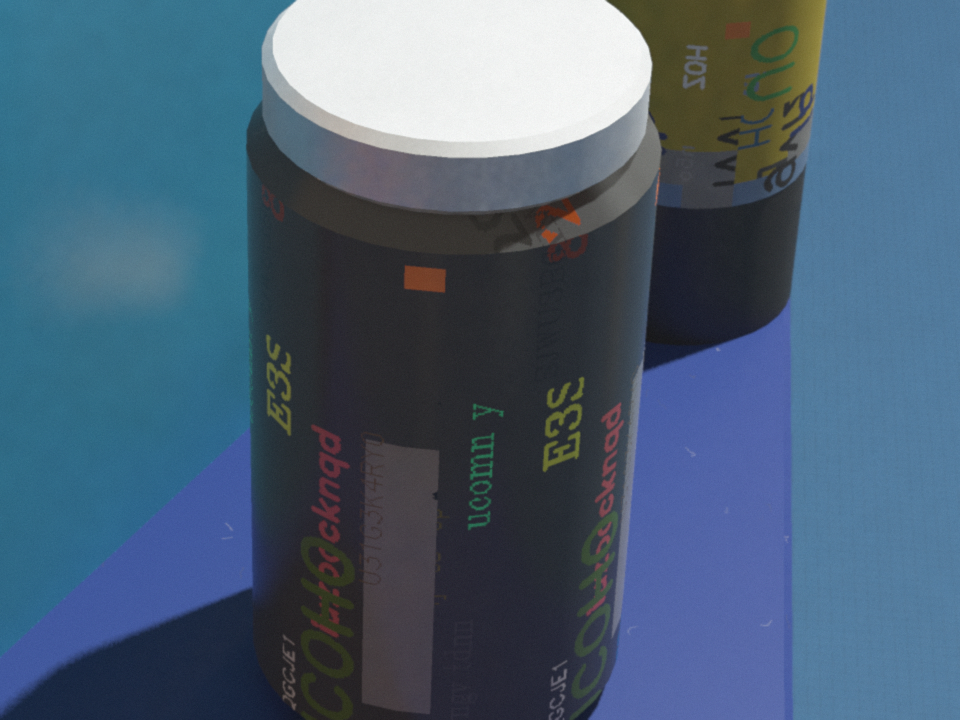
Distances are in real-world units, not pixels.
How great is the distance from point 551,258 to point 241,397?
6.66 inches

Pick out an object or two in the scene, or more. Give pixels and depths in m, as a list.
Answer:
- jar [446, 352]: 0.506 m

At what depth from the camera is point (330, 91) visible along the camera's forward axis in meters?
0.498

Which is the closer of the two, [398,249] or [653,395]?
[398,249]

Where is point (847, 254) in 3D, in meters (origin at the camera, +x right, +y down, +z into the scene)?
(0.282, -0.081, 2.163)

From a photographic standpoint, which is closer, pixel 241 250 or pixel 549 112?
pixel 549 112

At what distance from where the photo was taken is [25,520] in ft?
1.915

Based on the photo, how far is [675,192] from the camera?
668 mm

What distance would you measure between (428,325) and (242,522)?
0.143 meters

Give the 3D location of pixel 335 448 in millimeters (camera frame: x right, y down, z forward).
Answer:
(-27, 16, 526)

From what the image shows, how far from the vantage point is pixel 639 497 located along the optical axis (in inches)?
25.36

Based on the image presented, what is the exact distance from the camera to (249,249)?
53.0 centimetres

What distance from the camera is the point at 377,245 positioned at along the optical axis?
495 millimetres

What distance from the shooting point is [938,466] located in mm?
1950

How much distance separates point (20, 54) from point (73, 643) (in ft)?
0.446

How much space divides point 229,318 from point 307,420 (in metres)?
0.112

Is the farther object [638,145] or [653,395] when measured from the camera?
[653,395]

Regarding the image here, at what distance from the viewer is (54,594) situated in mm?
604
